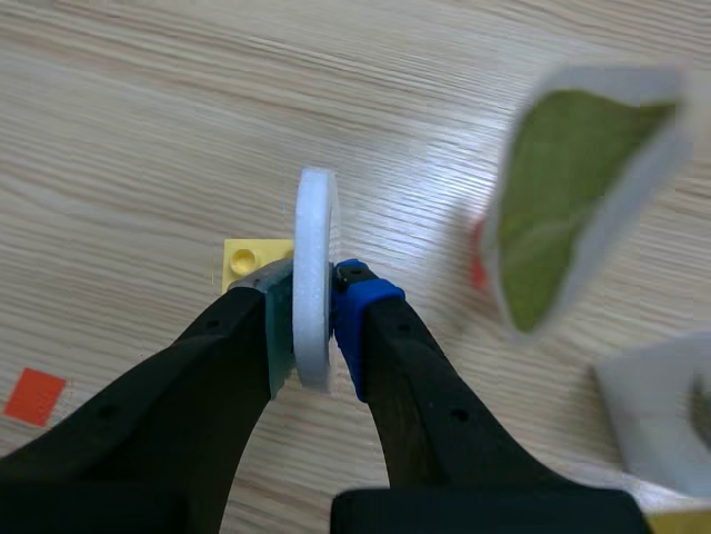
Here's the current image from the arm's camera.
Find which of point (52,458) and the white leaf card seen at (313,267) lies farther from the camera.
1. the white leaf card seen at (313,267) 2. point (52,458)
1.
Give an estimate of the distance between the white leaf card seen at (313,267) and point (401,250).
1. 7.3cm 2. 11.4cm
2.
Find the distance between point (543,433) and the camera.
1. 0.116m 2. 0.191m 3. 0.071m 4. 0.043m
2.
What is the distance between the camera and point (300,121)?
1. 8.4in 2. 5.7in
1.
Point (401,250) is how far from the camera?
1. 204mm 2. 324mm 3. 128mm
1.
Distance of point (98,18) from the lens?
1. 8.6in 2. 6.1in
1.
